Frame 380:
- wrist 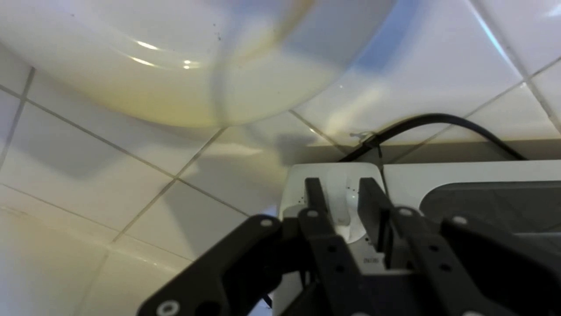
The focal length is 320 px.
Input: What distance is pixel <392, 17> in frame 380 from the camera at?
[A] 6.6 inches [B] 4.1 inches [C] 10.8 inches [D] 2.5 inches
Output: A
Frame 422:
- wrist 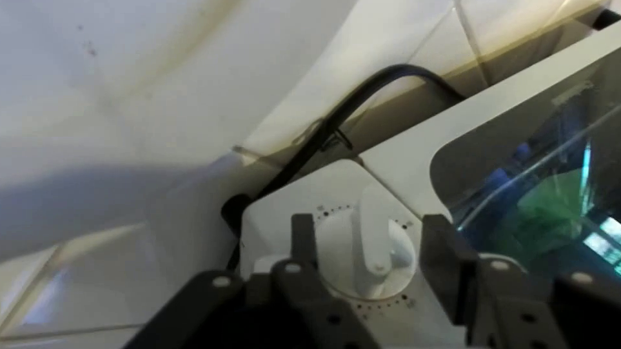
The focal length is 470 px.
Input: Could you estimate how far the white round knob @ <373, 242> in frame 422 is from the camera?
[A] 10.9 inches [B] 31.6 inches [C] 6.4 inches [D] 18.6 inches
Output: C
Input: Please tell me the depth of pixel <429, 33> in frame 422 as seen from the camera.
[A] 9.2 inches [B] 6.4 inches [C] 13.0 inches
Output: A
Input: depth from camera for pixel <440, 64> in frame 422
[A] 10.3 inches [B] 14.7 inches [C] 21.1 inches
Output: A
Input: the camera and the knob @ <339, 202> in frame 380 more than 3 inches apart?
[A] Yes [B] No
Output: A
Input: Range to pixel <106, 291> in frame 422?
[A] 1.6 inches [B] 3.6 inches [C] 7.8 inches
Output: C
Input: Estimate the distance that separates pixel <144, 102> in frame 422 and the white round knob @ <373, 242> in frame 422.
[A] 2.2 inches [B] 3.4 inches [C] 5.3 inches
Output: B
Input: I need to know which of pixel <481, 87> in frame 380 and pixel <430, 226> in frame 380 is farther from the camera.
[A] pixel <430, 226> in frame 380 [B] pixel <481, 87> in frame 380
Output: B
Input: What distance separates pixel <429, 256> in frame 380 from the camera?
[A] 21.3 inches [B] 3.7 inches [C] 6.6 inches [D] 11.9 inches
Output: B
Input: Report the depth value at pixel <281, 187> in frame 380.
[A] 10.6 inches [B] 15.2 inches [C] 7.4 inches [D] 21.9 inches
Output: A
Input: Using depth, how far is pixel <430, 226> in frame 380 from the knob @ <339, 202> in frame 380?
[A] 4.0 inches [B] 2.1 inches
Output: B
